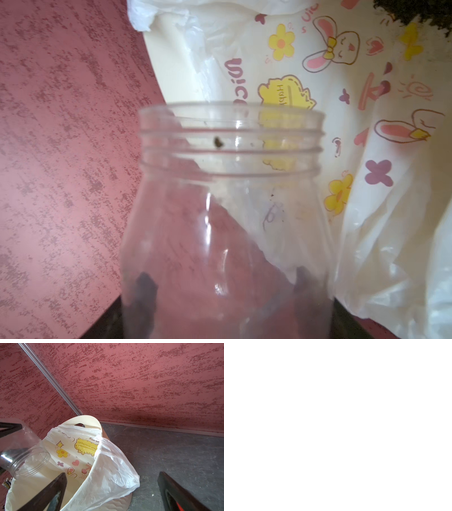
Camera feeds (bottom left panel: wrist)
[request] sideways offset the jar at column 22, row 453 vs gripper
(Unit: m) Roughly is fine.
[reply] 0.18 metres to the left, more or less.
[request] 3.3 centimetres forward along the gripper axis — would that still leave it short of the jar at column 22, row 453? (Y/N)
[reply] Y
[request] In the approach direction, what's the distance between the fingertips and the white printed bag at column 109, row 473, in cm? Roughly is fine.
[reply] The white printed bag at column 109, row 473: 6 centimetres.
